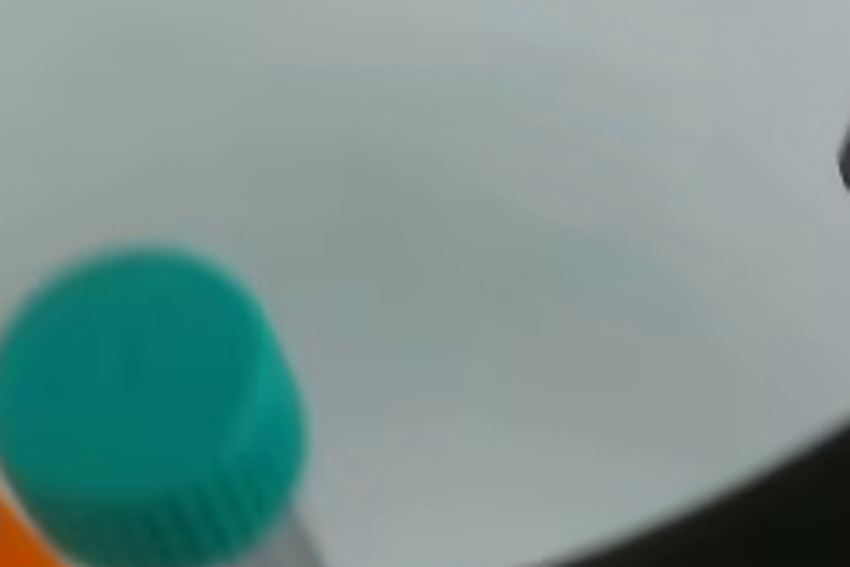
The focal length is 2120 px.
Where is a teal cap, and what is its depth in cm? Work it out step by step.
Location: (141, 414)
Edge pixels: (73, 270), (219, 561)
Apparent size = √((219 - 73)² + (561 - 270)²) = 326 px
True size ≈ 2.0 cm
Distance = focal length × true size / apparent size = 2120 × 2.0 / 326 = 13.0 cm
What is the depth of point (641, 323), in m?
0.54
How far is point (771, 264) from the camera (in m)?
0.57
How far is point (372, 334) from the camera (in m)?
0.52
